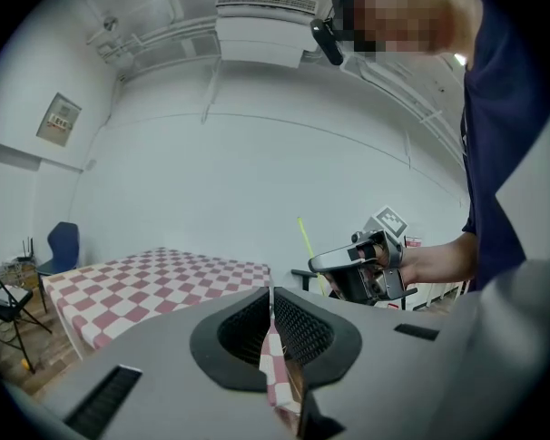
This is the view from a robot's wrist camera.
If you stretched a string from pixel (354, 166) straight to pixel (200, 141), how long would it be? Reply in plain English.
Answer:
5.1 ft
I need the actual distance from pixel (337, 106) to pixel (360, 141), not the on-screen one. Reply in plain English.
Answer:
Roughly 1.6 ft in a straight line.
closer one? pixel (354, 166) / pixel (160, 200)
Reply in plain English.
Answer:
That's pixel (160, 200).
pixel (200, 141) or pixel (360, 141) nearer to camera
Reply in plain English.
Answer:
Pixel (200, 141), it seems.
